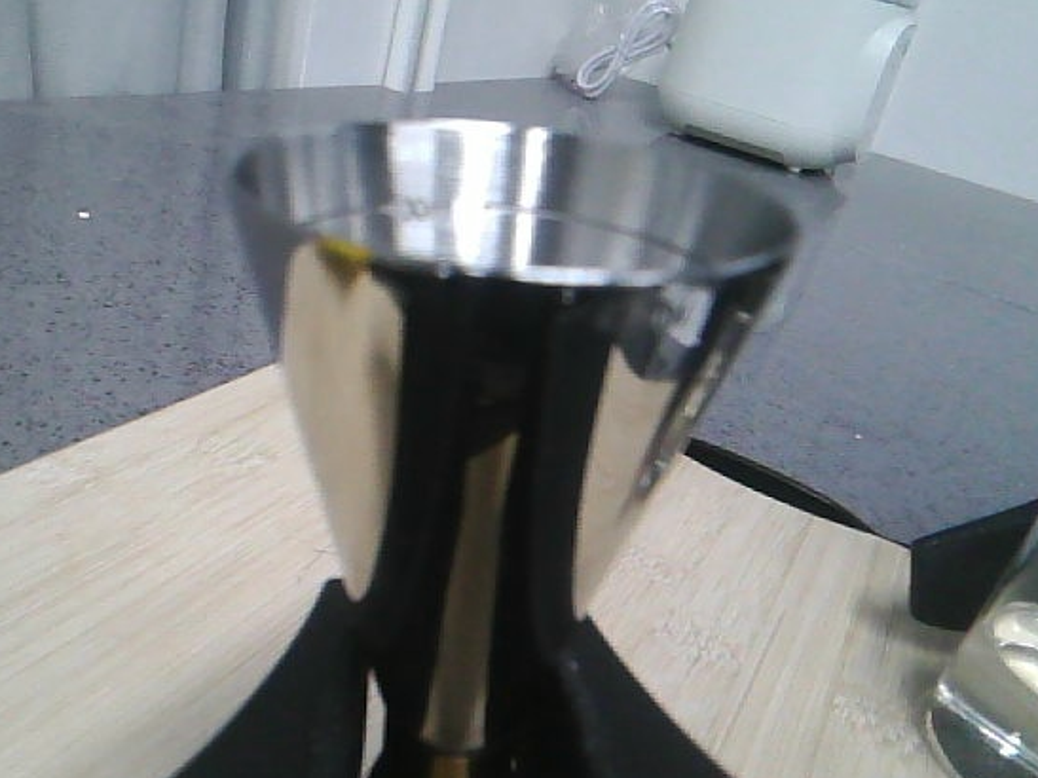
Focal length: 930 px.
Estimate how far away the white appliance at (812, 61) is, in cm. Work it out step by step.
Real span ≈ 20.4 cm
Edges: (682, 18), (889, 87)
Span in the image = √((889 - 682)² + (87 - 18)²) = 218 px
Depth = focal length × real span / span in the image = 930 × 20.4 / 218 = 87.0 cm
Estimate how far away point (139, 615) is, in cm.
18.7
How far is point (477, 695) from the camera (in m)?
0.085
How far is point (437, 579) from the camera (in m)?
0.075
